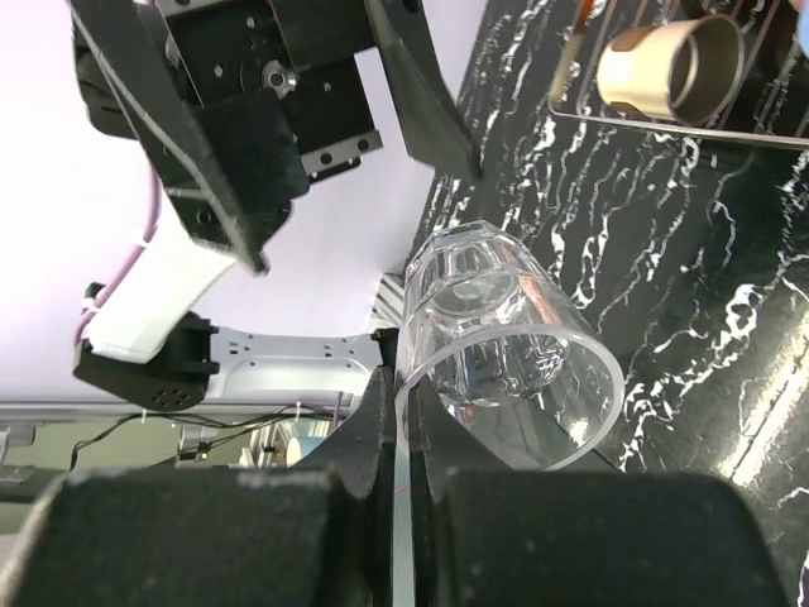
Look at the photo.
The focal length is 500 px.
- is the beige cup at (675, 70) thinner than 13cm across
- yes
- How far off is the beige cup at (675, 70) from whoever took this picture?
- about 381mm
